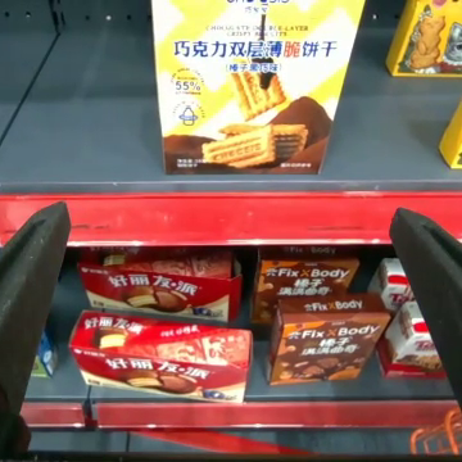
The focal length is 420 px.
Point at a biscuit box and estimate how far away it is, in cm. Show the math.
Pixel: (181, 359)
Opposite edges: (69, 345), (247, 368)
Size in pixels = √((247 - 69)² + (368 - 345)²) = 179 px
Real size ≈ 22.3 cm
Distance = focal length · real size / size in pixels = 420 · 22.3 / 179 = 52.3 cm
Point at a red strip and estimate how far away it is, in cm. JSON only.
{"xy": [195, 440], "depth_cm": 60.9}
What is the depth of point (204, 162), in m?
0.28
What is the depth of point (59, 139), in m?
0.32
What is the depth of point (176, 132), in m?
0.26
